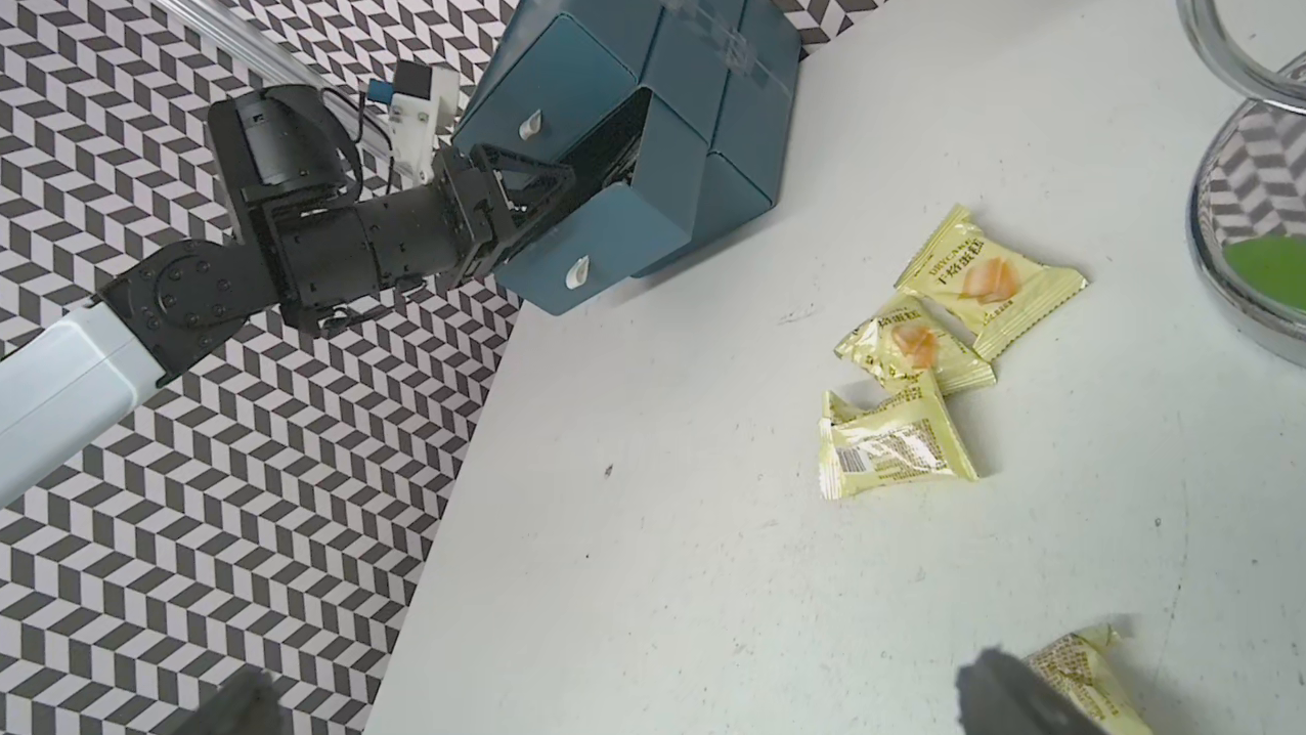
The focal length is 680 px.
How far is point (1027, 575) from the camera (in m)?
0.271
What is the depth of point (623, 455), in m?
0.534
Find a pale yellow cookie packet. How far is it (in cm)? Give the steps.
Pixel: (967, 272)
Edge pixels: (932, 234), (1038, 322)
Apparent size = √((1038 - 932)² + (322 - 234)²) = 138 px
Actual size ≈ 6.9 cm
Depth = focal length · actual size / apparent size = 680 · 6.9 / 138 = 34.0 cm
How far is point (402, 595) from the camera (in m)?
0.848
